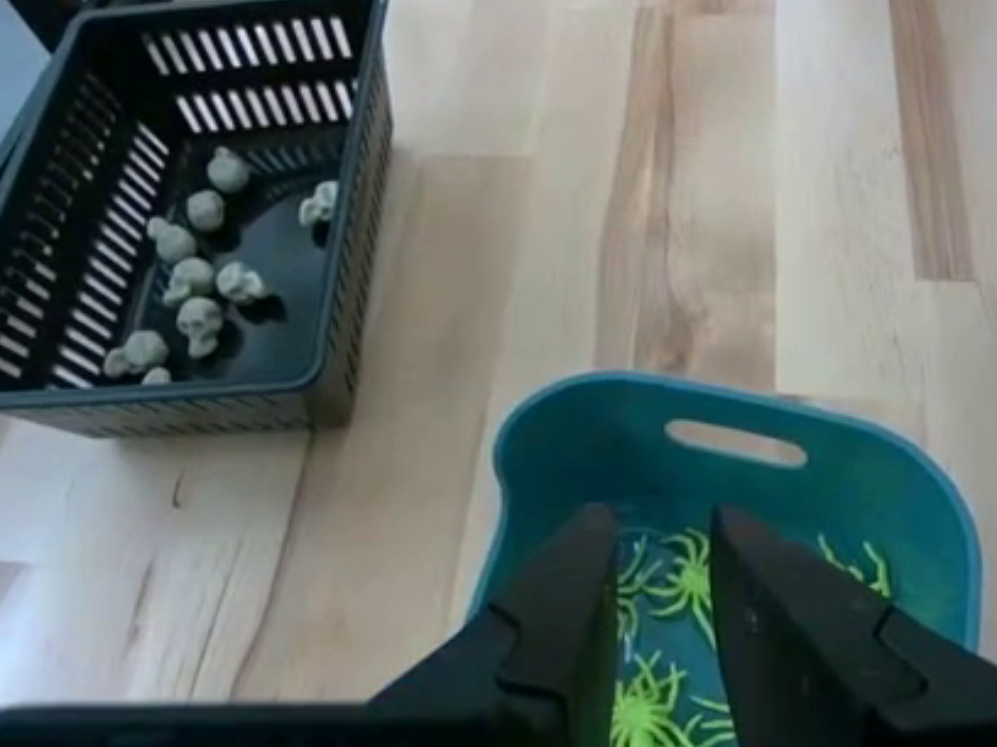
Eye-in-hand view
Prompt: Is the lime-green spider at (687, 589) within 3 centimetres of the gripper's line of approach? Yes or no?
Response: no

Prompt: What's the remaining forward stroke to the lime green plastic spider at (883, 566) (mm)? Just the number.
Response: 67

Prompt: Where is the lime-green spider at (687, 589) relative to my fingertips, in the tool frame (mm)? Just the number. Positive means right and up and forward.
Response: [14, -62, 83]

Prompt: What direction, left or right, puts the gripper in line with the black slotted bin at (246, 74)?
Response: left

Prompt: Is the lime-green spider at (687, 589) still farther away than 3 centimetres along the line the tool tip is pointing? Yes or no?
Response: yes

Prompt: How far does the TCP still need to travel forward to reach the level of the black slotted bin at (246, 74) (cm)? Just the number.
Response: 21.4

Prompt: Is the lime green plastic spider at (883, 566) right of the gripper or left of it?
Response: right

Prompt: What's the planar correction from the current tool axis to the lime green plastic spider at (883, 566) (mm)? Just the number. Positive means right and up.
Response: [59, -46]

